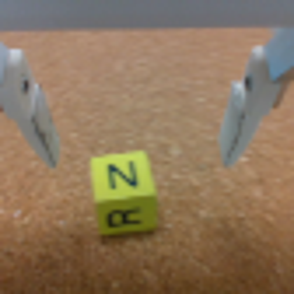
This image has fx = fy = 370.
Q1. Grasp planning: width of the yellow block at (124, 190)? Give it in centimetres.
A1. roughly 3.5 cm

